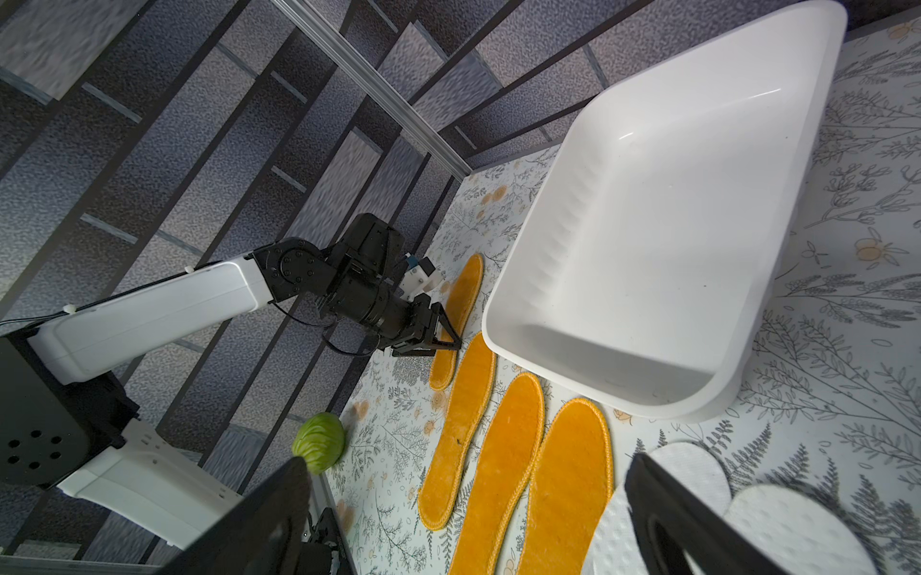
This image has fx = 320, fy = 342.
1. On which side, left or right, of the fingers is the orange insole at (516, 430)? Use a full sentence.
For alignment with the orange insole at (516, 430), the direction of travel is right.
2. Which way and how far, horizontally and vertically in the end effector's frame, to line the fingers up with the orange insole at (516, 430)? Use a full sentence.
To line the gripper up with the orange insole at (516, 430) in its own frame, it should move 0.054 meters to the right and 0.197 meters down.
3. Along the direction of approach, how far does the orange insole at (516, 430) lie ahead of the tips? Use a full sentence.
The orange insole at (516, 430) lies ahead of the gripper tips, along the gripper axis, by 0.189 meters.
